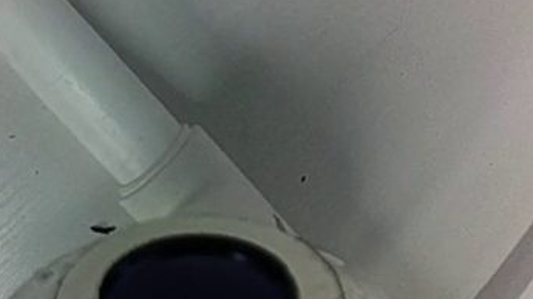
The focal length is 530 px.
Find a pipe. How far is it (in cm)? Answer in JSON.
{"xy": [74, 71], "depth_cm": 14.6}
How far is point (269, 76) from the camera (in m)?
0.186
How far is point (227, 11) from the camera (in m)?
0.181
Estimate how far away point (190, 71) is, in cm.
17.9
